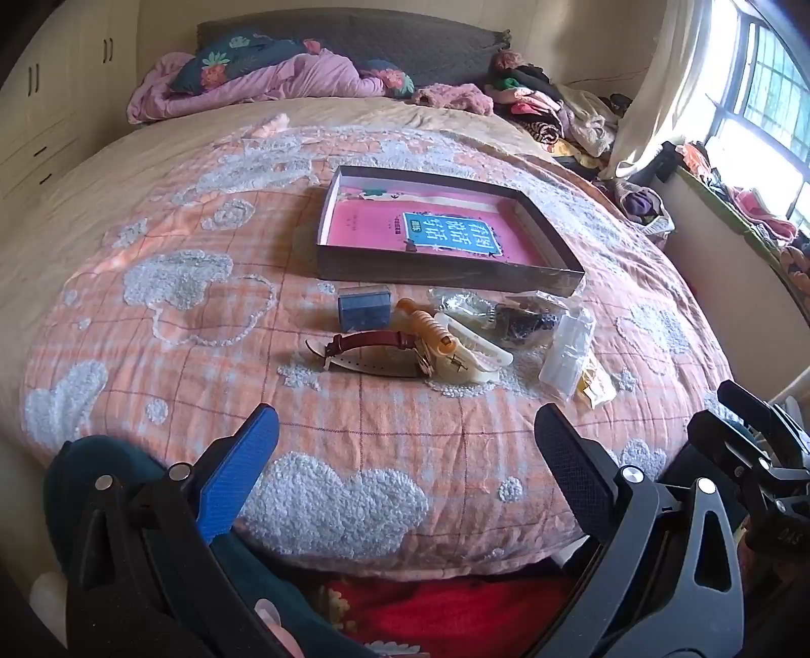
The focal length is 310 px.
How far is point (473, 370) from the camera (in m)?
0.245
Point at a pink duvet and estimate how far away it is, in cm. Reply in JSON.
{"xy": [327, 74], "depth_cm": 109.8}
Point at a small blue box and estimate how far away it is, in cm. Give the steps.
Position in the image: (364, 309)
Edges: (338, 311), (390, 306)
Apparent size = √((390 − 338)² + (311 − 306)²) = 52 px
Actual size ≈ 4.3 cm
Distance from the camera = focal length × actual size / apparent size = 310 × 4.3 / 52 = 25.6 cm
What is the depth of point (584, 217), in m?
0.560
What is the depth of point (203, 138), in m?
0.633
